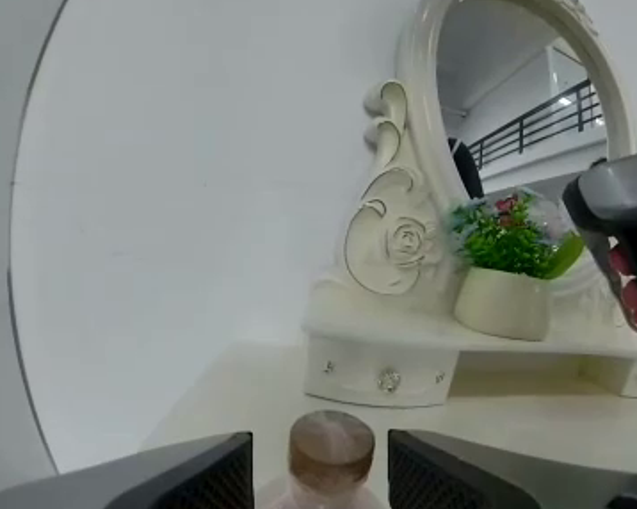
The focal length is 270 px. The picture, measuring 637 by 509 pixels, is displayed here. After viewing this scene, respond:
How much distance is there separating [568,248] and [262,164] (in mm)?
431

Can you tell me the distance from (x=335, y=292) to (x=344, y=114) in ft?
0.879

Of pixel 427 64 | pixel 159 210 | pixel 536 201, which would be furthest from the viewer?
pixel 159 210

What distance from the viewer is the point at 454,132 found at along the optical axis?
1.271 feet

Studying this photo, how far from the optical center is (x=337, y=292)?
0.365 m

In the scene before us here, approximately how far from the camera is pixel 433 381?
256mm

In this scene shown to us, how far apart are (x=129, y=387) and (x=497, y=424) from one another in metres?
0.632

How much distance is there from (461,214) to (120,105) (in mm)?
604

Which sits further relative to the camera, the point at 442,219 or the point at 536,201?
the point at 442,219

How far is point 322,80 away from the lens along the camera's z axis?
0.396 m

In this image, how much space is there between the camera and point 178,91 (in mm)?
412

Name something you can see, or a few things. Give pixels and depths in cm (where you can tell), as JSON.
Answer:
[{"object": "flat brown cap", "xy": [331, 447]}, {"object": "flower pot", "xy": [502, 303], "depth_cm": 27.2}, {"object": "ornate mirror", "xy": [513, 96]}]

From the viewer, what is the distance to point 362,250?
14.34 inches

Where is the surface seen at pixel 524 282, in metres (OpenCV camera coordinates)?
(0.241, 0.025, 0.266)

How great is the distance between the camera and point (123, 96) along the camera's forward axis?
0.419 metres

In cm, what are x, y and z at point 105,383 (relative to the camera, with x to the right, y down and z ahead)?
(-44.9, 24.9, 43.8)

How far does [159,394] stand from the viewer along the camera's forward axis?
0.429m
